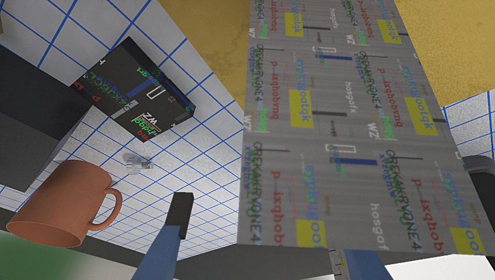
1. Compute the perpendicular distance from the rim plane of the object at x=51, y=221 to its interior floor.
103 mm.
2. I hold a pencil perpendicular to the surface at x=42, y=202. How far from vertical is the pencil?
89 deg.
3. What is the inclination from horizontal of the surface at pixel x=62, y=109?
90 deg.
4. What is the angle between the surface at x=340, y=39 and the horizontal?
72 deg.
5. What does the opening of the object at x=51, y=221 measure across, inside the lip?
89 mm.
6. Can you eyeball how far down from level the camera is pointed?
45 deg.
